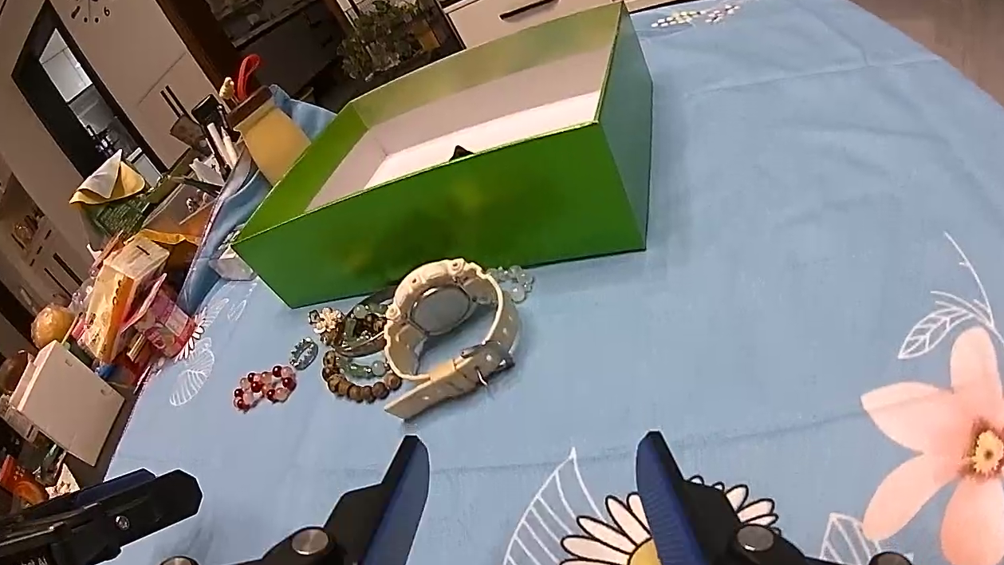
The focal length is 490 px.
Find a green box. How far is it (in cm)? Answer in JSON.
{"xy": [549, 105], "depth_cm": 39.0}
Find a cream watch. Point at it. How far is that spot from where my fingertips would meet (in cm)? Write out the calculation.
Where the fingertips would meet: at (540, 455), depth ≈ 12.9 cm
Cream watch: at (439, 296), depth ≈ 23.2 cm
Forward = object depth - fingertip depth = 23.2 - 12.9 = 10.3 cm
Right of the fingertips ≈ -4.8 cm
Down from the fingertips ≈ -4.8 cm
Distance = √(forward² + right² + down²) = √(10.3² + (-4.8)² + (-4.8)²) = 12.3 cm
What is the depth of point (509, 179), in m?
0.22
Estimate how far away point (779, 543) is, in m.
0.07
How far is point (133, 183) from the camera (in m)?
0.58
